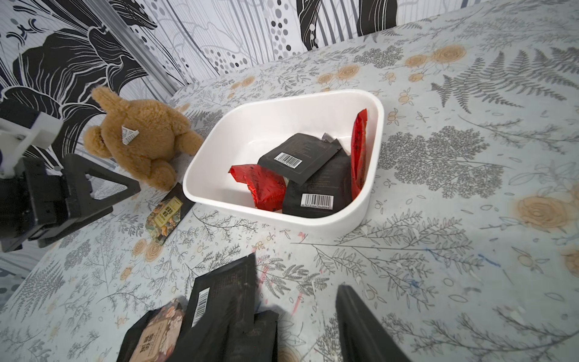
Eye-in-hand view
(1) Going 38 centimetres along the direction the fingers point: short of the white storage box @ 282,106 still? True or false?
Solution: false
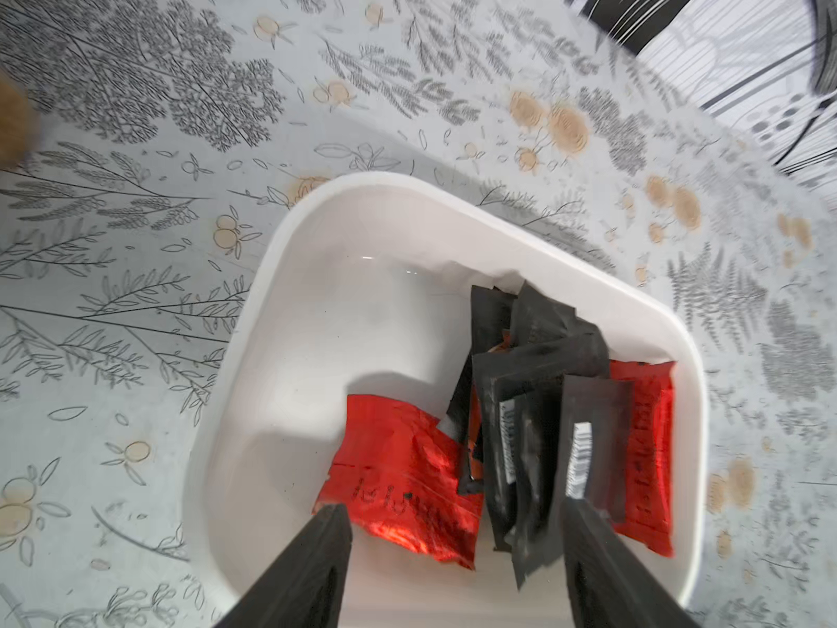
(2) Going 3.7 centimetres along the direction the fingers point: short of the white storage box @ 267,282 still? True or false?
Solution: true
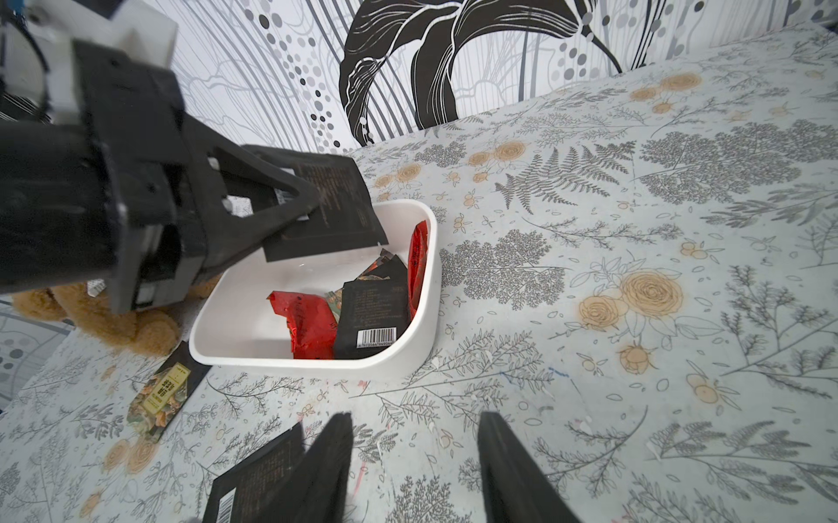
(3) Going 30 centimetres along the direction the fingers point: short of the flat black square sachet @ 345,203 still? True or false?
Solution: false
